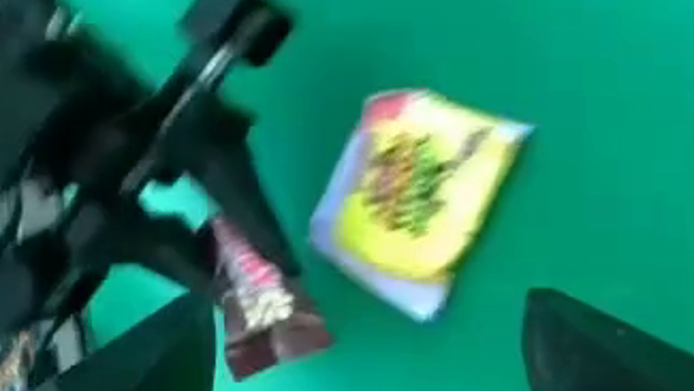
**For a vector drawn from the held bar to the packet @ <417, 193> in image coordinates, does its horizontal component point right or left? Return JSON.**
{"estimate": "right"}

**Between the packet @ <417, 193> and the held bar, which would min() with key set to pixel x return, the packet @ <417, 193> or the held bar? Return JSON.**
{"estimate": "the held bar"}

**Cropping slivers off the image's lower edge, which object is lost sooner, the held bar or the packet @ <417, 193>? Return JSON.**
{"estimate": "the held bar"}

